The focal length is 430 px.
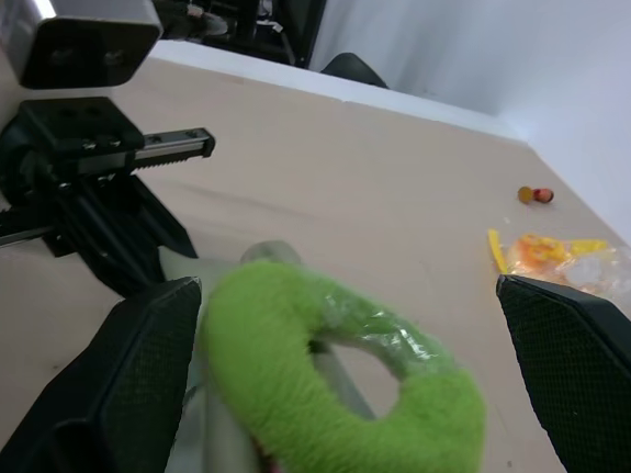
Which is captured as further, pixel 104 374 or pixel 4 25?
pixel 4 25

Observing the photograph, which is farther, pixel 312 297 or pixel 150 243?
pixel 150 243

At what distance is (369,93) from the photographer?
77.7 cm

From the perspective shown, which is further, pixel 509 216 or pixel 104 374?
pixel 509 216

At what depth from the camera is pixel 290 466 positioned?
0.278ft

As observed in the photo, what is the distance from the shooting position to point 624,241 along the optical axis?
606mm

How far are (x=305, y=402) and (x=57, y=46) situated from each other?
0.127 m

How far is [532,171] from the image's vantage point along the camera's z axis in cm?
71.7

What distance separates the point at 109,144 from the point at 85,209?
0.078 ft

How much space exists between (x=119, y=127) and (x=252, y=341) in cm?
10.3

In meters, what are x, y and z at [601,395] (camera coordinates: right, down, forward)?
(0.045, 0.025, 0.067)

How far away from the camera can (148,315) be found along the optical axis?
74mm

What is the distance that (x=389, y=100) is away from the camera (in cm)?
78.2

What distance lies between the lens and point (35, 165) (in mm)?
146

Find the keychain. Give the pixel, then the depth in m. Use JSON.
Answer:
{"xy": [336, 412], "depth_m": 0.089}

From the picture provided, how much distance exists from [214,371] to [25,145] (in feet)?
0.353

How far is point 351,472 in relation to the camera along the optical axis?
82 mm

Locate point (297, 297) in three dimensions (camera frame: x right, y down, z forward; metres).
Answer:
(-0.004, 0.015, 0.105)
